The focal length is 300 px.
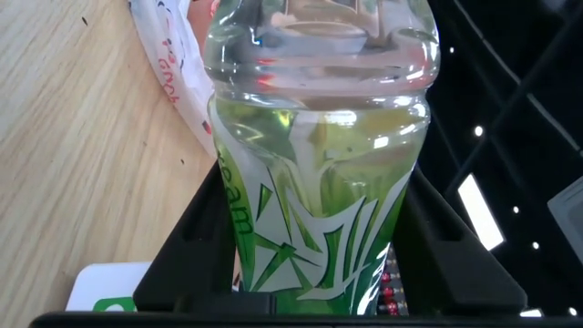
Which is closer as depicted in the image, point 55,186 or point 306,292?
point 306,292

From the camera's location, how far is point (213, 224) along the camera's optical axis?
89 mm

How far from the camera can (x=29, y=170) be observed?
127 millimetres

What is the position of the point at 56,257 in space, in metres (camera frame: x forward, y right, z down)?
(0.134, -0.105, 0.042)

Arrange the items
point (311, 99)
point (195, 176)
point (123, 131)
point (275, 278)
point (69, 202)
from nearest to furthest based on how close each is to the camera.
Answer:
point (311, 99), point (275, 278), point (69, 202), point (123, 131), point (195, 176)

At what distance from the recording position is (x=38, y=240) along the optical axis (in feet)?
0.415

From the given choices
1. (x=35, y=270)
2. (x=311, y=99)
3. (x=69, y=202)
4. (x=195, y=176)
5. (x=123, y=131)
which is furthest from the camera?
(x=195, y=176)

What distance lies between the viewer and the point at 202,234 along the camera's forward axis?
86 mm

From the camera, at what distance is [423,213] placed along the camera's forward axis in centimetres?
8.9

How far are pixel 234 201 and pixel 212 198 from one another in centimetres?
1.4

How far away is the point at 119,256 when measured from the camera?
6.89 inches

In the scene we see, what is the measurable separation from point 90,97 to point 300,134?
0.155 m

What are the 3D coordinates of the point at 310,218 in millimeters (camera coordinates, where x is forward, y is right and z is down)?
(80, 6, 14)

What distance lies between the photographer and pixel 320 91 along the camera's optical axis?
0.072 metres

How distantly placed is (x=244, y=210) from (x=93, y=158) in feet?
0.414

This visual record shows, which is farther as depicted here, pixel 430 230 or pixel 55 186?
pixel 55 186

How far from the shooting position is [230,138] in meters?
0.077

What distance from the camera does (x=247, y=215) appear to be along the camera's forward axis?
8.6 centimetres

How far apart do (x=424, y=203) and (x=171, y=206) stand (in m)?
0.208

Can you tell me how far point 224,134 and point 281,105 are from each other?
0.018 meters

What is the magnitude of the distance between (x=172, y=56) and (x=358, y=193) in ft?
0.674

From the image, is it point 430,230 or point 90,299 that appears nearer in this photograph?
point 430,230

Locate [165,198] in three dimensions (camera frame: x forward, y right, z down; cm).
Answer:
(23.7, -9.9, 2.7)
